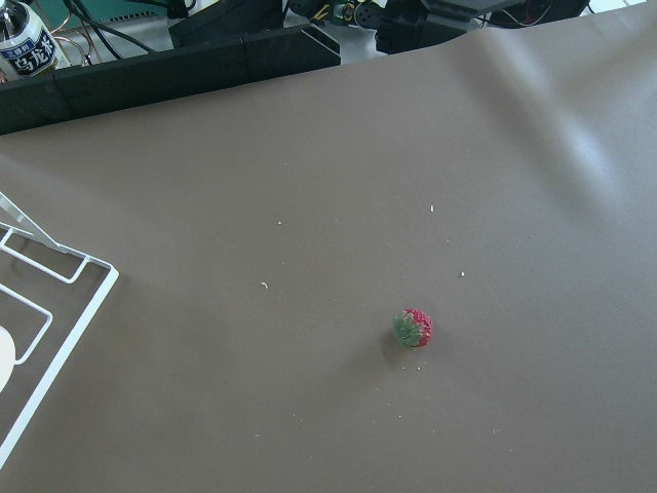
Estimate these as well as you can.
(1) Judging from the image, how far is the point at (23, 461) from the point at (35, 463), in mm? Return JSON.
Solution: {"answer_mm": 10}
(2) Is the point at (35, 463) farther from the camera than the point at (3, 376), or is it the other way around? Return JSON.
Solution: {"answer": "point at (35, 463)"}
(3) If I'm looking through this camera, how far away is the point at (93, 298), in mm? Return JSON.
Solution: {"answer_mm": 400}
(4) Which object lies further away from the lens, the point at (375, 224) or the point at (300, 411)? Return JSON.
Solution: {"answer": "point at (375, 224)"}
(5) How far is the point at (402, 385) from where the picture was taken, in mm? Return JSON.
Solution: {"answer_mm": 386}
